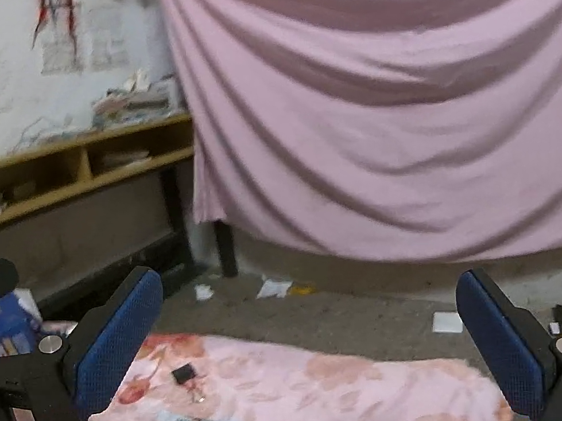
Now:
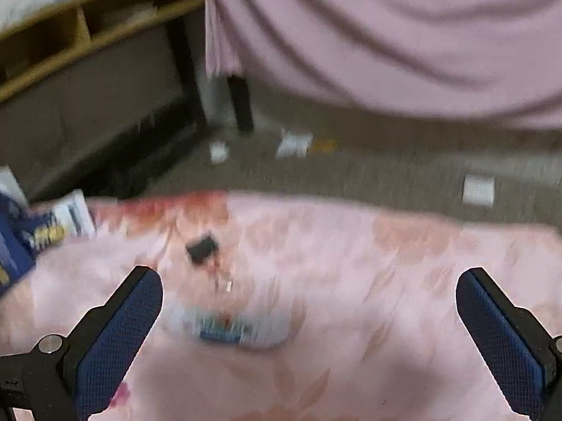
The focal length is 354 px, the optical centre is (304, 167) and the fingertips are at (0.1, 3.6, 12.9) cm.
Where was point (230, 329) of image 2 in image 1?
out of view
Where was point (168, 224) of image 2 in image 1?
[158, 354]
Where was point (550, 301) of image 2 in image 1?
[440, 411]
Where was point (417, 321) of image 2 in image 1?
out of view
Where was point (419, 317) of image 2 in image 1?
out of view
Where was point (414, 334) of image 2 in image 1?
out of view
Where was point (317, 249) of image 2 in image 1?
[266, 378]
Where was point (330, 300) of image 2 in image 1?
[272, 411]
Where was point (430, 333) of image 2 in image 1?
out of view
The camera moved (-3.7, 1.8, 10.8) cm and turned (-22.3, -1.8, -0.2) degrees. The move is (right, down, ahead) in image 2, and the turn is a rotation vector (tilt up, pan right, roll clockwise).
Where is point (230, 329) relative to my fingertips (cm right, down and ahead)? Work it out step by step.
Same point in image 1: out of view, so can't triangulate
Depth ≈ 20.5 cm
Right of the camera ≈ -4.7 cm
Down from the camera ≈ 10.3 cm
Offset = (right, down, depth) - fingertips = (-4.7, 10.3, 20.5) - (0.1, 3.6, 12.9) = (-4.8, 6.7, 7.6) cm
Would closing now pinch that exact spot? no
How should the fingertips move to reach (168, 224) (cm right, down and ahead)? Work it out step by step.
Same point in image 1: (158, 354)
Lens distortion: too large to triangulate
Depth ≈ 28.4 cm
Right of the camera ≈ -11.6 cm
Down from the camera ≈ 4.9 cm
Offset = (right, down, depth) - fingertips = (-11.6, 4.9, 28.4) - (0.1, 3.6, 12.9) = (-11.7, 1.3, 15.5) cm
Would closing now pinch that exact spot? no
